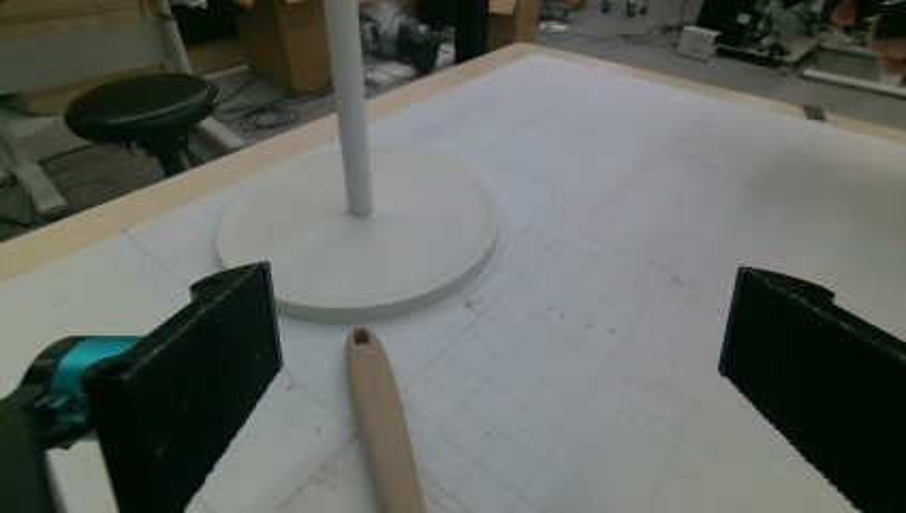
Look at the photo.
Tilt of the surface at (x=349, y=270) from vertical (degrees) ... 90
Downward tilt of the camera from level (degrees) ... 40
